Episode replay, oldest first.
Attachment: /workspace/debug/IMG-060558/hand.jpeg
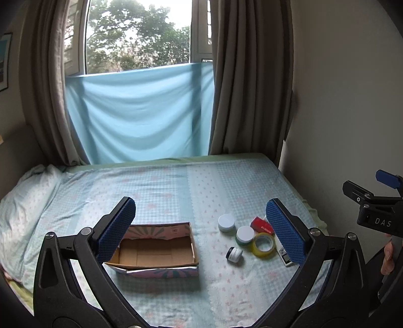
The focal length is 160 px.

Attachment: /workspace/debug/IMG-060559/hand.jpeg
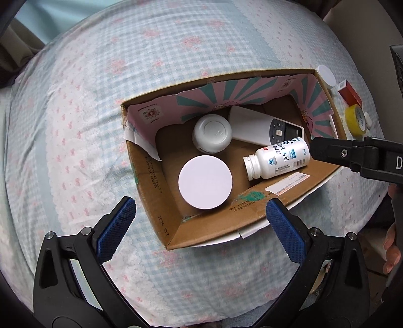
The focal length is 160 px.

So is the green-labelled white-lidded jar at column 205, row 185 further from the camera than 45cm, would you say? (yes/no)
No.
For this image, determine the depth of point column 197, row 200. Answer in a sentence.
It's about 19.1cm away.
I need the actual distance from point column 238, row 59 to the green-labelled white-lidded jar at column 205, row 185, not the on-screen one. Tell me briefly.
~27.5cm
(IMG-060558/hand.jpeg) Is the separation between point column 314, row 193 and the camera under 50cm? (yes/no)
No.
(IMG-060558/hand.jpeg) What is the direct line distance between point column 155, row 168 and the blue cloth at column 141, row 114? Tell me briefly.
Just about 44.9cm.
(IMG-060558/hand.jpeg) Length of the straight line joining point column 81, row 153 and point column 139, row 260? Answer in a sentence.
I get 108.0cm.
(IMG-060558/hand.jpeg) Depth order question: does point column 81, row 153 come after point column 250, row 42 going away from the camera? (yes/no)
Yes.
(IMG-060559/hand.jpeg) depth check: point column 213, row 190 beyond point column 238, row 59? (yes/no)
No.
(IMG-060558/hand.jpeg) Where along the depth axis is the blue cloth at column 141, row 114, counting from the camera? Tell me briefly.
Close to 108.7cm.
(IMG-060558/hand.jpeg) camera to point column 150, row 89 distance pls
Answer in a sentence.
It's about 101.6cm away.
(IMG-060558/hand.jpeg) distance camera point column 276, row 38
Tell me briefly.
About 71.2cm.
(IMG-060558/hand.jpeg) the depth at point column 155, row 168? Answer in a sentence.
I'd estimate 95.0cm.
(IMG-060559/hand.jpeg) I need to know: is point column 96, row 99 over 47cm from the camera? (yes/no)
No.
